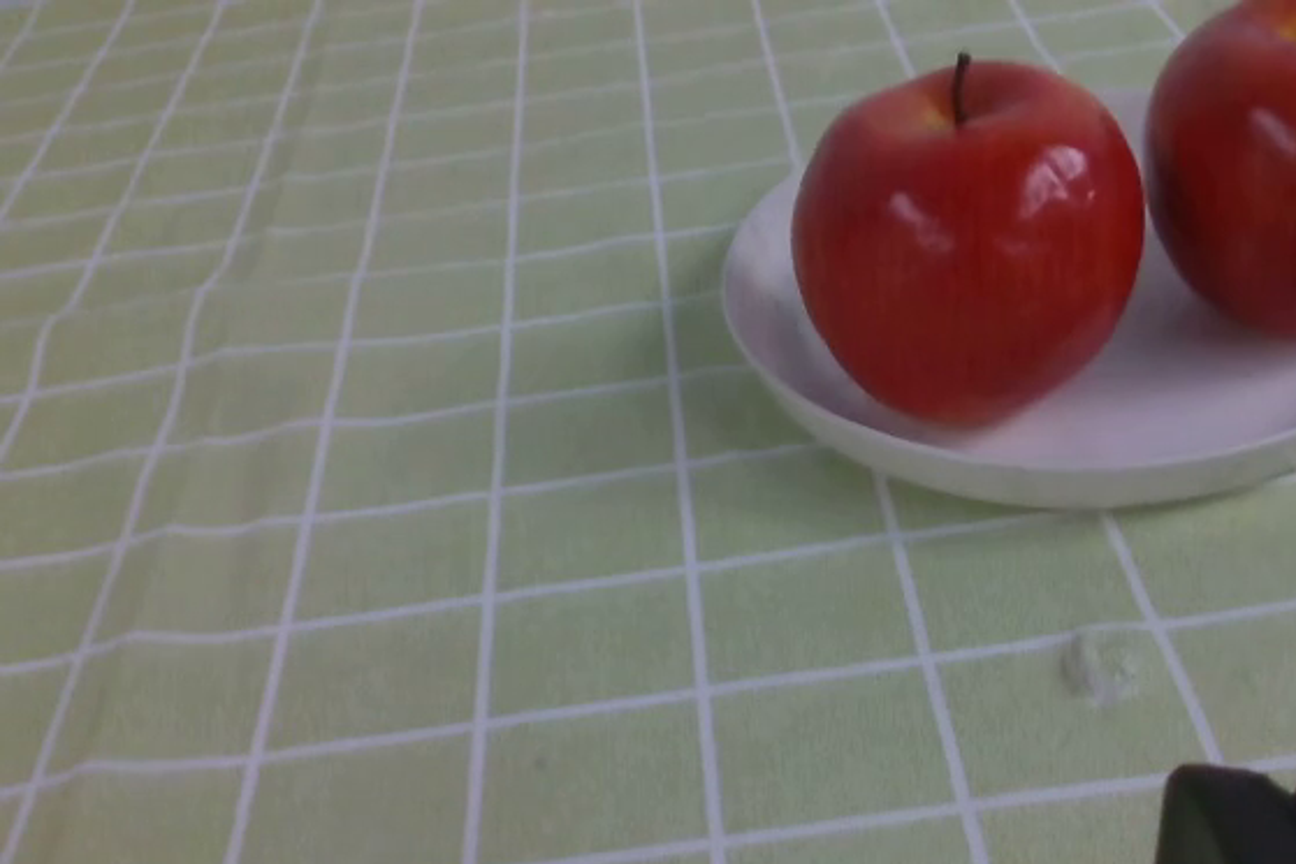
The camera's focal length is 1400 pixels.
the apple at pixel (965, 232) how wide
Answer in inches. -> approximately 3.1 inches
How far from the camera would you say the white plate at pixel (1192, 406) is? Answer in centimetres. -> approximately 34.7 centimetres
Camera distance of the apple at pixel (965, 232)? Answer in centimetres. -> approximately 29.8 centimetres
